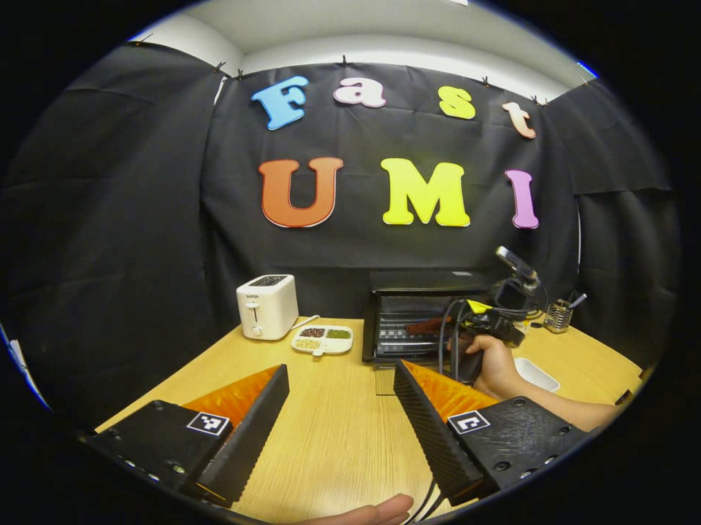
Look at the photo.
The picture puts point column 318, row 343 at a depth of 55.3 cm.
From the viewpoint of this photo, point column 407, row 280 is 53.9 cm away.
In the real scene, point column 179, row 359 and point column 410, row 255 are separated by 102.0 cm, point to point.
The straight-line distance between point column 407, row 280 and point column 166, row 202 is 86.0 cm.
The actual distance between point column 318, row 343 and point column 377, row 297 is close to 22.8 cm.
